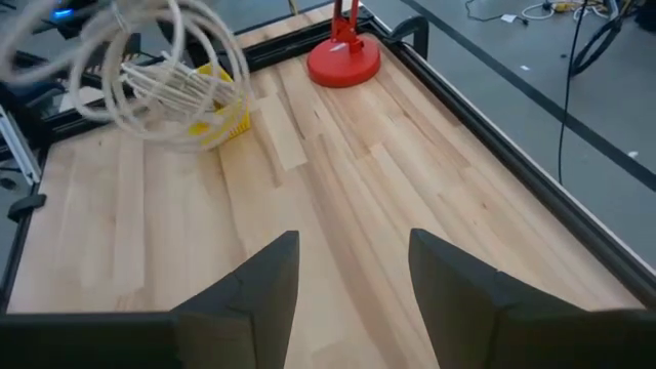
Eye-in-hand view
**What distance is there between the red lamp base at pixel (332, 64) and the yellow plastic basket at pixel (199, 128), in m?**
0.281 m

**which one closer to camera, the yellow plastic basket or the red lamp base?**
the yellow plastic basket

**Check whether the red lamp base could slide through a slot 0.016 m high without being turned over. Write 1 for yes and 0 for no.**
0

